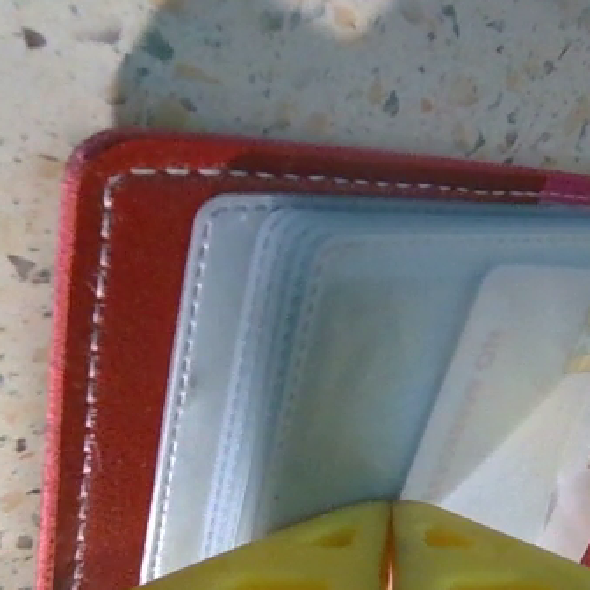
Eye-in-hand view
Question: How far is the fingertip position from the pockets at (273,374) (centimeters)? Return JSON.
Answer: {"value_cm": 3.5}

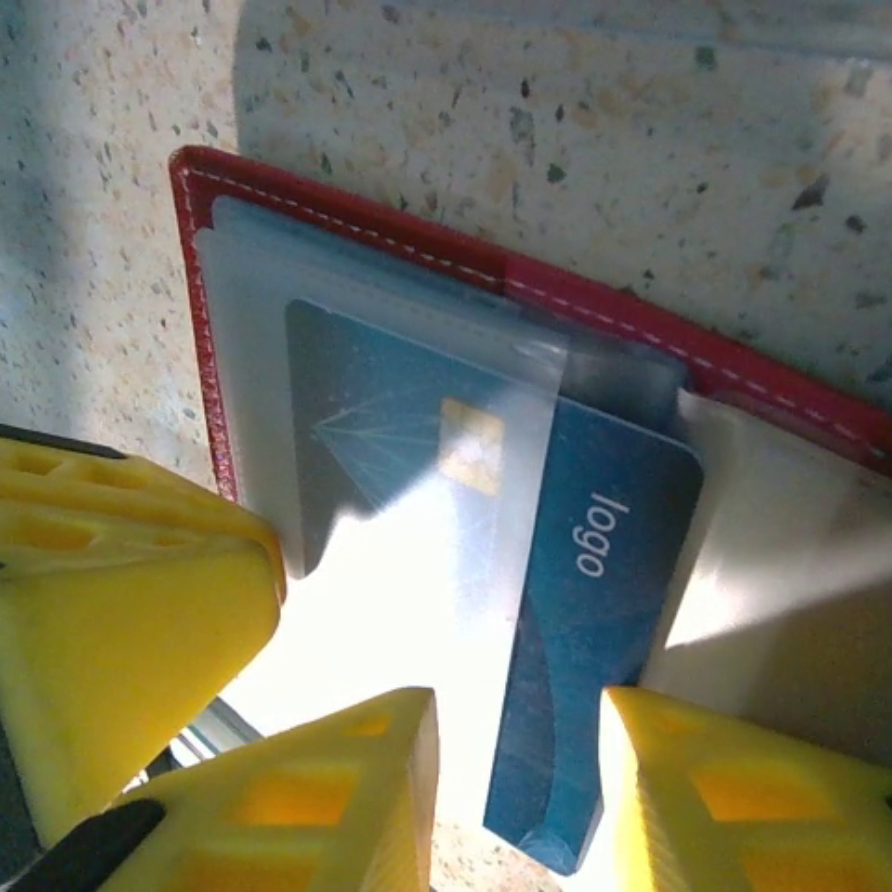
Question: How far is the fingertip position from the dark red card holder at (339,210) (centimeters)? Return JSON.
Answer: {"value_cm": 6.9}

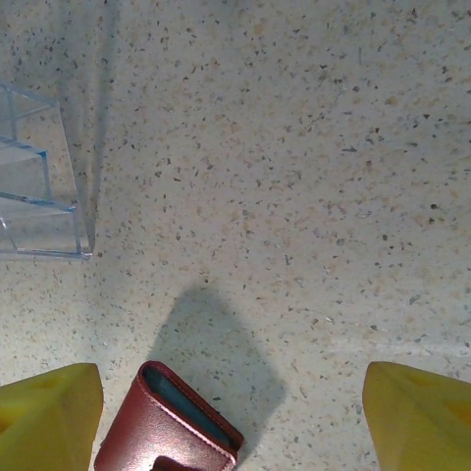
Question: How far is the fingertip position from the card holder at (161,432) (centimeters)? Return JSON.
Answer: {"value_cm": 14.7}

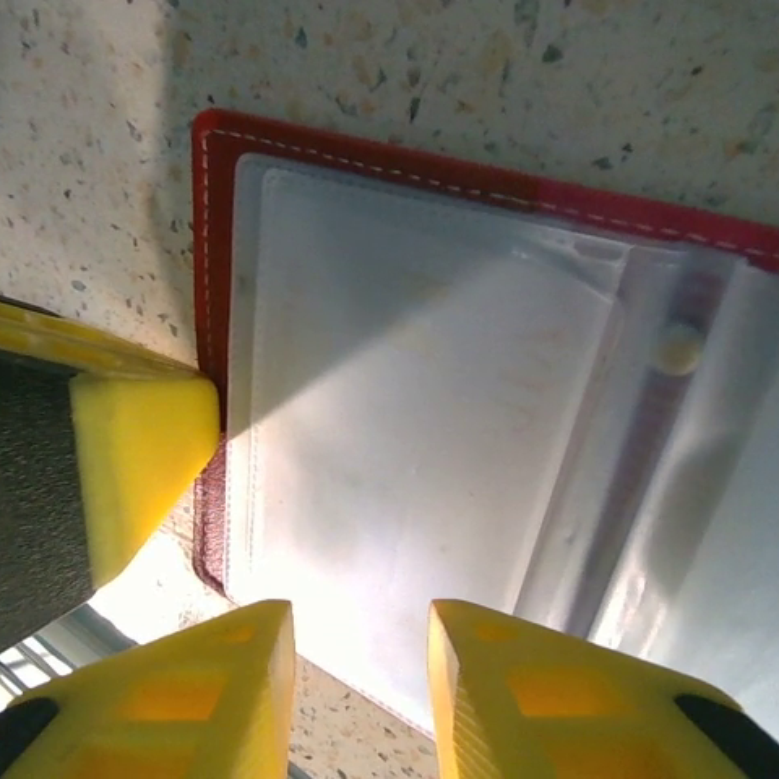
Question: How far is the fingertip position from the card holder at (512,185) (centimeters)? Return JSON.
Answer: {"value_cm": 6.6}

